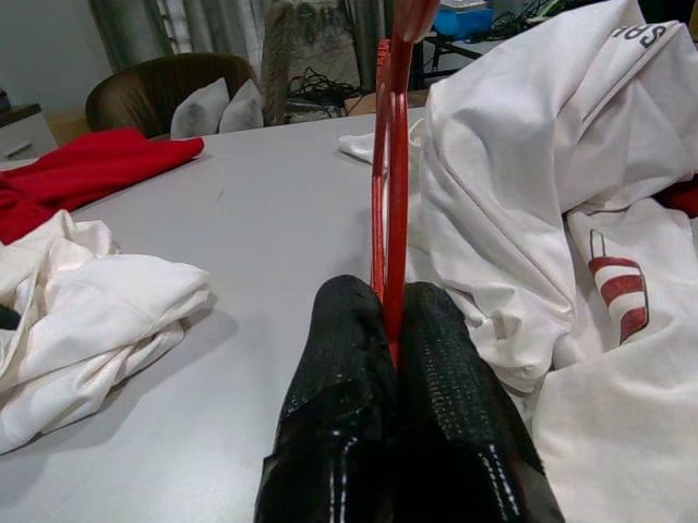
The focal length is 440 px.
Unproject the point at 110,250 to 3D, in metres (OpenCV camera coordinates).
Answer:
(-0.199, -0.010, 0.369)

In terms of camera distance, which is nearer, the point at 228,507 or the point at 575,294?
the point at 228,507

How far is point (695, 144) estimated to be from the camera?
9.73 inches

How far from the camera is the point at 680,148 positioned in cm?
24.9

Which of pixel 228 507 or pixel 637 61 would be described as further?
pixel 637 61

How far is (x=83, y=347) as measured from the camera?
236 millimetres

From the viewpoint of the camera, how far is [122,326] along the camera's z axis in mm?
246

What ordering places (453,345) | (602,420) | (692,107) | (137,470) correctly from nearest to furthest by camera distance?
(453,345)
(602,420)
(137,470)
(692,107)

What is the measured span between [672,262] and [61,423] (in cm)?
32.4

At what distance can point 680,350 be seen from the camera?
0.584 ft

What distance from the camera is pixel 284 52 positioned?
124.3 cm

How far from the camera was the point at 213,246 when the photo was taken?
384mm

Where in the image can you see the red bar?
(389, 195)

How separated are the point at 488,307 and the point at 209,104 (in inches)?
50.97

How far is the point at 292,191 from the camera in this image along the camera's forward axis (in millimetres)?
468

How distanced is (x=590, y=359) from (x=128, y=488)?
21.4 cm

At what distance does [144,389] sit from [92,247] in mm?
170

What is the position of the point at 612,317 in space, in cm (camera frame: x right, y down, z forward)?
(12.3, 2.6, 20.5)
